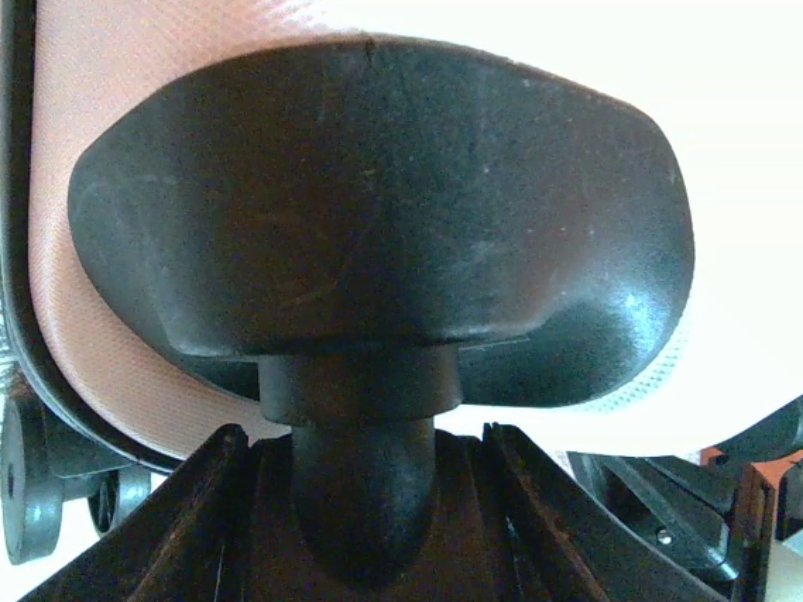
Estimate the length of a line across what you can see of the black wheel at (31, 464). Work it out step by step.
Actual span ≈ 6.0 cm
Edges: (31, 396), (31, 559)
Span in the image = 559 − 396 = 163 px
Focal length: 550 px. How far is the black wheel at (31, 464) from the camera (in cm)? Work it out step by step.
Distance from the camera = focal length × actual span / span in the image = 550 × 6.0 / 163 = 20.2 cm
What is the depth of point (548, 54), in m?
0.060
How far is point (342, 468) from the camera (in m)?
0.066
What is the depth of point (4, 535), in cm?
20.9
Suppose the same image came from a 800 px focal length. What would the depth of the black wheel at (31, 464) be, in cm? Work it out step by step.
Distance from the camera = focal length × actual span / span in the image = 800 × 6.0 / 163 = 29.4 cm
